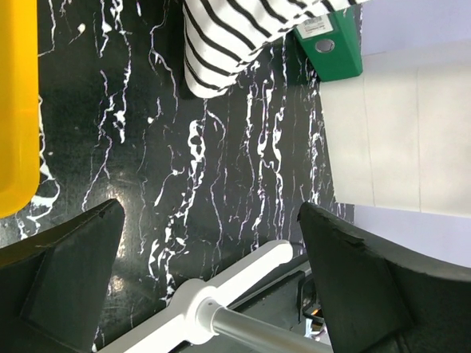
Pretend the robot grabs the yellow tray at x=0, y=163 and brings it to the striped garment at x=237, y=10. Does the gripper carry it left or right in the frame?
right
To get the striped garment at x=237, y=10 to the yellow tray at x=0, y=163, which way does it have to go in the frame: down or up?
down
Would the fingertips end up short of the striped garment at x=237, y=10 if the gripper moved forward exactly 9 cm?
Yes.
